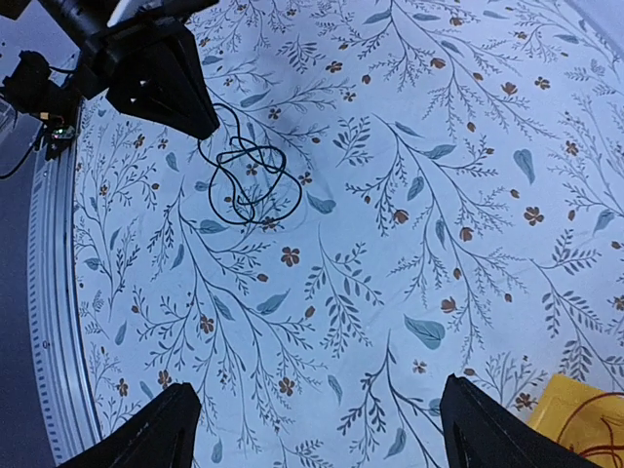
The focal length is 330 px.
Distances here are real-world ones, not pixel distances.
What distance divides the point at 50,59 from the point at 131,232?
60.1 centimetres

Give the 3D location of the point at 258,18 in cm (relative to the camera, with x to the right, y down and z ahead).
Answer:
(-7.2, -28.2, 37.2)

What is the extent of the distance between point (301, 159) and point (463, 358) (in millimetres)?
211

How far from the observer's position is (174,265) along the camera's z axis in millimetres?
298

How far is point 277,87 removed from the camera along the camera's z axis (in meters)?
0.32

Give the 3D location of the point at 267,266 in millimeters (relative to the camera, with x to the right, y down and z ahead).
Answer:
(-38, 28, 272)

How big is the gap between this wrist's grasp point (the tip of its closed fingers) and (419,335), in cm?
15.4

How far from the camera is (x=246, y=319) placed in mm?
264

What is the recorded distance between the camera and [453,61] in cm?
27.8

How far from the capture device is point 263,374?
9.75 inches

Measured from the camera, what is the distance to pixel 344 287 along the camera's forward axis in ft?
0.82

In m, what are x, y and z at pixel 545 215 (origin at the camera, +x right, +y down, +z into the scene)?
(0.184, -0.013, 0.220)

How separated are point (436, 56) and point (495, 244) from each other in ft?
0.64

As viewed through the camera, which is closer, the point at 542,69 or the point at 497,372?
the point at 497,372

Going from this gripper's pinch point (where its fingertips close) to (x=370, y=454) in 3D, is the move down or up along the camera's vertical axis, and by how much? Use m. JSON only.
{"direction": "down", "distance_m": 0.114}

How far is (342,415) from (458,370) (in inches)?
3.62

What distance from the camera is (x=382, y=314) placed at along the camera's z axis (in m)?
0.24

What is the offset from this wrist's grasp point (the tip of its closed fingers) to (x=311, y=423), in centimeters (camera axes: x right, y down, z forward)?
(-0.3, 9.4, 13.4)

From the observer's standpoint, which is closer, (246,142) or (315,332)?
(315,332)

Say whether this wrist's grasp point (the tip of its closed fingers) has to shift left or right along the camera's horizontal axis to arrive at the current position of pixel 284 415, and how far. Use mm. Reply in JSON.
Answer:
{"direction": "left", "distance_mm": 24}

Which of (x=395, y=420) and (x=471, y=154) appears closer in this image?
(x=395, y=420)

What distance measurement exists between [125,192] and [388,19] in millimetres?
362

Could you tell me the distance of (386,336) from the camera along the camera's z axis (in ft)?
0.76

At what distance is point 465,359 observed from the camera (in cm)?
21.1

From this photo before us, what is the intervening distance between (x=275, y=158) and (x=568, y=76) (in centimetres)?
31.2
